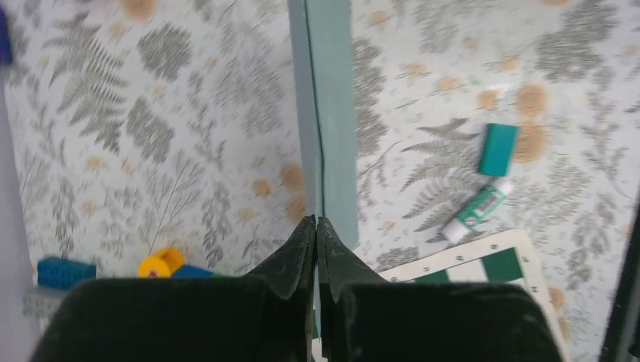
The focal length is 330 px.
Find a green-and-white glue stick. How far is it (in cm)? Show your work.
Location: (494, 192)
Edge pixels: (447, 238), (508, 181)
Apparent size = sqrt((508 - 447)**2 + (238 - 181)**2) = 83 px
Real size ~ 8.1 cm
Distance = focal length * real size / apparent size = 330 * 8.1 / 83 = 32.2 cm
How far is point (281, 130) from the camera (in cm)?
35.0
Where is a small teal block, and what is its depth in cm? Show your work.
Location: (500, 132)
Edge pixels: (492, 175), (503, 124)
Apparent size = sqrt((503 - 492)**2 + (175 - 124)**2) = 52 px
Real size ~ 5.0 cm
Distance = focal length * real size / apparent size = 330 * 5.0 / 52 = 31.7 cm
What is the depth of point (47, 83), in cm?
37.4
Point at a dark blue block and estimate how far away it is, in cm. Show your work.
Location: (63, 273)
Edge pixels: (62, 289), (68, 260)
Apparent size = sqrt((68 - 62)**2 + (289 - 260)**2) = 30 px
Real size ~ 3.7 cm
Distance = focal length * real size / apparent size = 330 * 3.7 / 30 = 40.7 cm
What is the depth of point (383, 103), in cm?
33.1
